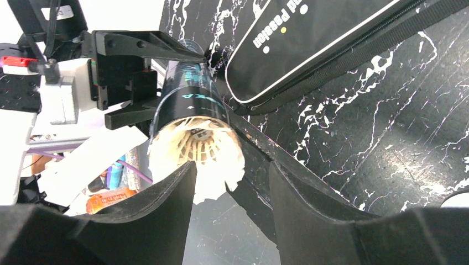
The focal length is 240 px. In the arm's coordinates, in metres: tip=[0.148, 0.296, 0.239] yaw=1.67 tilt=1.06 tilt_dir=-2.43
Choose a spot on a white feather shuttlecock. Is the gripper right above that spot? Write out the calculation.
White feather shuttlecock: at (197, 139)
Spot straight below the gripper: (358, 142)
Offset right in the image: about -0.044 m
Offset up in the image: about 0.013 m
Image right, in the arm's axes = (cos(yaw), sin(yaw)) = (cos(1.67), sin(1.67)) = (-0.099, 0.995)
Image up, in the arm's axes = (-sin(yaw), cos(yaw)) = (-0.995, -0.099)
Move = offset right * image right + offset up * image up = -0.044 * (-0.099, 0.995) + 0.013 * (-0.995, -0.099) = (-0.009, -0.045) m
Goal = tip + move = (0.148, 0.296) + (-0.009, -0.045) = (0.139, 0.251) m
Length of the move = sqrt((-0.009)^2 + (-0.045)^2) = 0.046 m
Lined up (within 0.02 m)? 0.046 >= 0.02, so no
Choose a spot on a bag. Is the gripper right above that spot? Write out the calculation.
Bag: at (311, 38)
Spot straight below the gripper: (358, 142)
Offset right in the image: about -0.060 m
Offset up in the image: about 0.139 m
Image right, in the arm's axes = (cos(yaw), sin(yaw)) = (cos(1.67), sin(1.67)) = (-0.099, 0.995)
Image up, in the arm's axes = (-sin(yaw), cos(yaw)) = (-0.995, -0.099)
Move = offset right * image right + offset up * image up = -0.060 * (-0.099, 0.995) + 0.139 * (-0.995, -0.099) = (-0.132, -0.073) m
Goal = tip + move = (0.148, 0.296) + (-0.132, -0.073) = (0.016, 0.223) m
Length of the move = sqrt((-0.132)^2 + (-0.073)^2) = 0.151 m
Lined up (within 0.02 m)? 0.151 >= 0.02, so no
